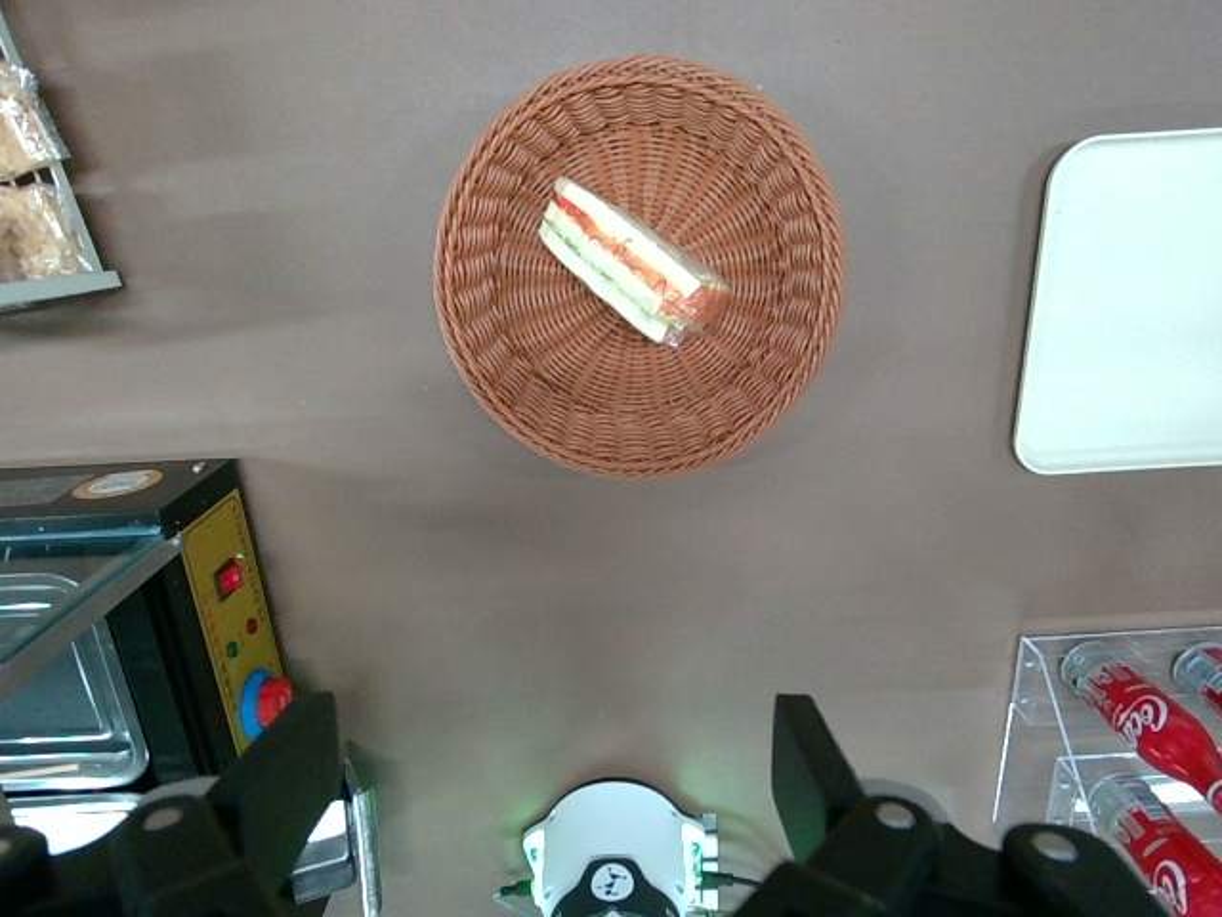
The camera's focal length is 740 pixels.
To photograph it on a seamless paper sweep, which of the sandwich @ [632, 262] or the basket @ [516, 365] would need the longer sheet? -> the basket
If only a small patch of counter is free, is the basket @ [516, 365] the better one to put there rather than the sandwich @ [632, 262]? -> no
